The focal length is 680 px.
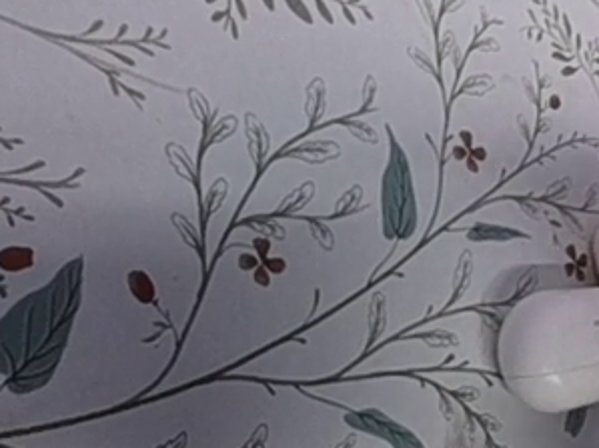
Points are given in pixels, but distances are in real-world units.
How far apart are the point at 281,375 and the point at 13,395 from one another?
6.8 cm

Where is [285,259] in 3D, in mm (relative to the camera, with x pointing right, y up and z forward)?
(-4, -9, 180)

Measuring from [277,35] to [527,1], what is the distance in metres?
0.123

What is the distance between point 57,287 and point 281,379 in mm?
61

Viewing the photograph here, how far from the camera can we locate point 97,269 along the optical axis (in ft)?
0.508

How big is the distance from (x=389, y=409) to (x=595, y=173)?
0.139 meters

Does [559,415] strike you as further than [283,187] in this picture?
Yes

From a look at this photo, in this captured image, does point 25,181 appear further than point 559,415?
No

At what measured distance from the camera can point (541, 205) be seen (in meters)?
0.236

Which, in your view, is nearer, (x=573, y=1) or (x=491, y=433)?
(x=491, y=433)

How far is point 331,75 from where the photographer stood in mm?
200

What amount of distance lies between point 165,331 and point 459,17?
153 millimetres

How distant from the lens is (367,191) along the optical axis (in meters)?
0.198

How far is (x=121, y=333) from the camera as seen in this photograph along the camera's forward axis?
0.507 feet

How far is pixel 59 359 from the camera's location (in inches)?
5.75

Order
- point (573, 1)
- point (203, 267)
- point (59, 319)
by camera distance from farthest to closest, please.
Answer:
point (573, 1), point (203, 267), point (59, 319)

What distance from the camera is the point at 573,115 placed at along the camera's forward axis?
0.843 feet

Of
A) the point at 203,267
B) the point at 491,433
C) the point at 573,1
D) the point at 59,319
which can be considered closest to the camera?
the point at 59,319

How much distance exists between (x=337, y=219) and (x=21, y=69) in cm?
9.4

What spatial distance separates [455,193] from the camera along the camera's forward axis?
0.216 metres

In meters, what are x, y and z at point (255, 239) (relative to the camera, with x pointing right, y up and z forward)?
(-0.011, -0.004, 0.177)

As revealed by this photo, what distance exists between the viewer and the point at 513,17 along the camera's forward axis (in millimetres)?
251

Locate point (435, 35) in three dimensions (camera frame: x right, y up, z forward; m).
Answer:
(0.045, 0.066, 0.226)
